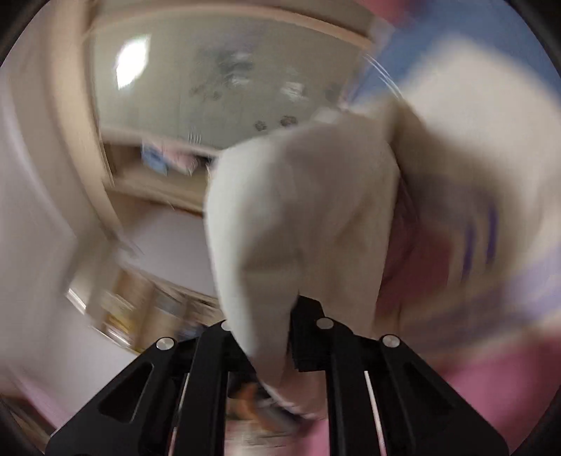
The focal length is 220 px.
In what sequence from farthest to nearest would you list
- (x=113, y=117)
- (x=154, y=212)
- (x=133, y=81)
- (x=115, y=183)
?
1. (x=154, y=212)
2. (x=115, y=183)
3. (x=113, y=117)
4. (x=133, y=81)

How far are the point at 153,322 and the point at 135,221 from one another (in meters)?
1.275

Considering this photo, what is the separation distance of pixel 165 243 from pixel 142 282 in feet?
1.825

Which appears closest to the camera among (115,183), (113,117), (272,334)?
(272,334)

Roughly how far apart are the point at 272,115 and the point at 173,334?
84.08 inches

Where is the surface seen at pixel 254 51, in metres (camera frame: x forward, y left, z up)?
(0.704, 0.098, 0.780)

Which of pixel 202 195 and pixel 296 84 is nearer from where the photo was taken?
pixel 296 84

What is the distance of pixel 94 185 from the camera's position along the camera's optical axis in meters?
1.439

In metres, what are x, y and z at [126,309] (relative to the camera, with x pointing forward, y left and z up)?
(1.824, 1.646, -0.881)

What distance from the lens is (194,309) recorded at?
2.043 m

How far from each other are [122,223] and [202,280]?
1142 mm

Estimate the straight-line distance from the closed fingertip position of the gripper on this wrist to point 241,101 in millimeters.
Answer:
1039

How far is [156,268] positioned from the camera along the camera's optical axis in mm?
2152

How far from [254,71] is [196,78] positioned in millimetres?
288

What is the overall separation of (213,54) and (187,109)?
13.36 inches

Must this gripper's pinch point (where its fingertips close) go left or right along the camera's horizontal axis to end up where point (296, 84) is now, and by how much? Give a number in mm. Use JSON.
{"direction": "right", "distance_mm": 88}

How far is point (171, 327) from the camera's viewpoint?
6.182ft

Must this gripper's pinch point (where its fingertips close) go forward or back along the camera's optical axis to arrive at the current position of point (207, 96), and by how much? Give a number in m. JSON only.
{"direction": "forward", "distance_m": 0.763}

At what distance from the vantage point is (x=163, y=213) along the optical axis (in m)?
2.583

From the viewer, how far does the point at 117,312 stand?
5.816ft

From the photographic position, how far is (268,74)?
793 millimetres

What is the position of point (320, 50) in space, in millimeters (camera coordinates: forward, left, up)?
(674, -184, 764)

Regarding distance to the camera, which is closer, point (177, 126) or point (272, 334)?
point (272, 334)

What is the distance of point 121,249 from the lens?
214.6cm

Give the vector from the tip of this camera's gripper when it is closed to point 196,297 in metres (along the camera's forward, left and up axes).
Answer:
(1.912, 0.831, -0.666)

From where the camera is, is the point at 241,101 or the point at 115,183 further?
the point at 115,183

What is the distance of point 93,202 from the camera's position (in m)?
1.679
